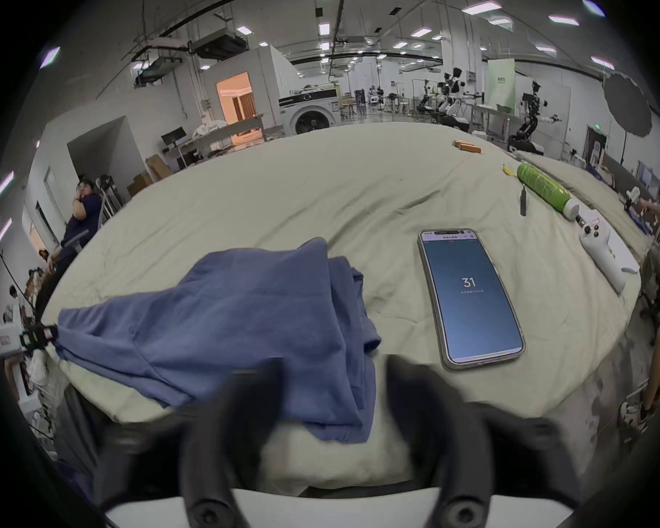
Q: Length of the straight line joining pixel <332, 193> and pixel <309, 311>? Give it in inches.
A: 8.6 inches
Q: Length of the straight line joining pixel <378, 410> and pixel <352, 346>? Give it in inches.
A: 2.4 inches
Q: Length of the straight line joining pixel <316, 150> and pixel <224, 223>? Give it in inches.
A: 15.2 inches
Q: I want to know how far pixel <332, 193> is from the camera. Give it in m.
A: 0.333 meters
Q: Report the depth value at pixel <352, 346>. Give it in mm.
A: 169 millimeters
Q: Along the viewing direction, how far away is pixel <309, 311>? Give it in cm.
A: 18.7 centimeters
